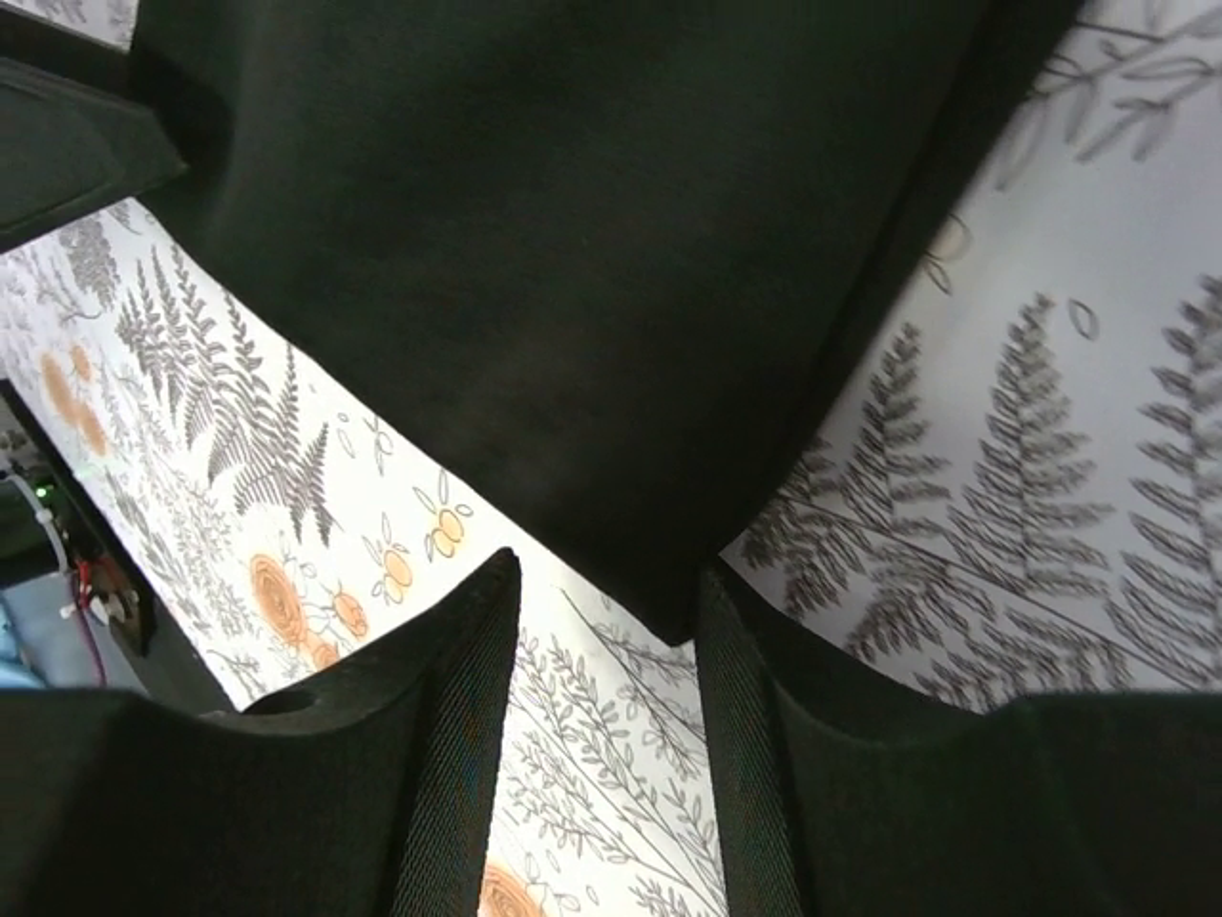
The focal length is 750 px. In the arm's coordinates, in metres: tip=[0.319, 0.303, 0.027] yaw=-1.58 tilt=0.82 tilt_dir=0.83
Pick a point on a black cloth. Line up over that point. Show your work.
Black cloth: at (600, 243)
Where the gripper would land: (639, 543)
Gap right in the picture: about -0.008 m
Gap up in the picture: about 0.060 m
Picture right, in the arm's axes = (cos(yaw), sin(yaw)) = (cos(-1.58), sin(-1.58)) = (-0.009, -1.000)
Picture up, in the arm's axes = (-sin(yaw), cos(yaw)) = (1.000, -0.009)
Move = gap right * picture right + gap up * picture up = -0.008 * (-0.009, -1.000) + 0.060 * (1.000, -0.009) = (0.060, 0.007) m
New position = tip + move = (0.319, 0.303) + (0.060, 0.007) = (0.379, 0.310) m
Distance to move = sqrt(0.060^2 + 0.007^2) = 0.060 m
Lined up already (within 0.02 m)? 0.060 >= 0.02, so no
